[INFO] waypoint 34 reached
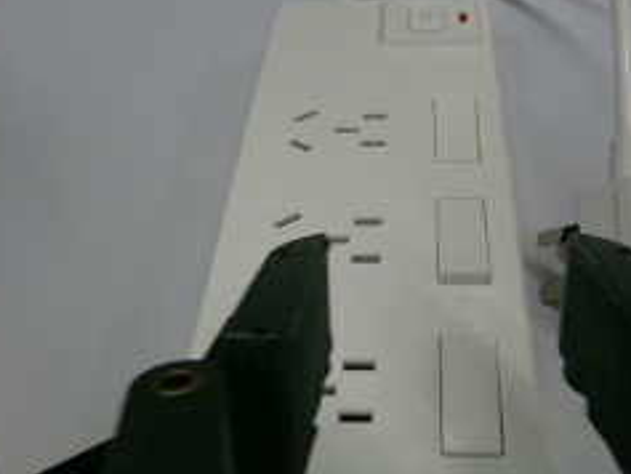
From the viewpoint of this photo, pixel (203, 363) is 7.3 centimeters away.
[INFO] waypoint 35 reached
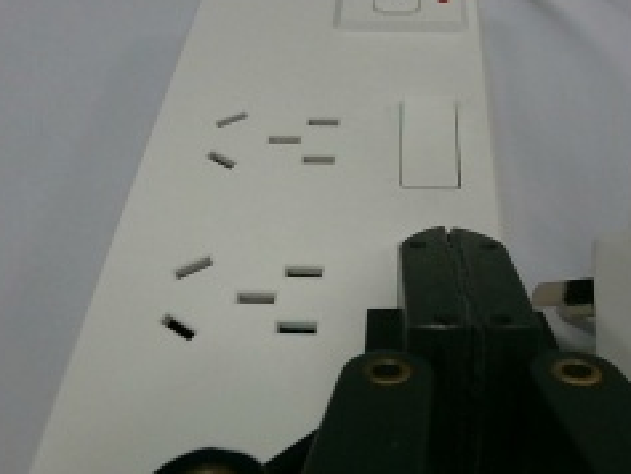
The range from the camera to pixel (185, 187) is 14.0 centimeters.
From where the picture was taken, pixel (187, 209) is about 13.6 centimeters away.
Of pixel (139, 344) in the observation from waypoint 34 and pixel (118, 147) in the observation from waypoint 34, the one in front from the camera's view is pixel (139, 344) in the observation from waypoint 34.
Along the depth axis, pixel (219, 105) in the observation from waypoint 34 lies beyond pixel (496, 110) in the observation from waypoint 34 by 6.0 centimeters.
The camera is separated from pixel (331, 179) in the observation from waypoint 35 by 13.6 centimeters.
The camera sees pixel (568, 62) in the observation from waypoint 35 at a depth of 18.8 centimeters.
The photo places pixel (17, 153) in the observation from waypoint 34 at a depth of 24.5 centimeters.
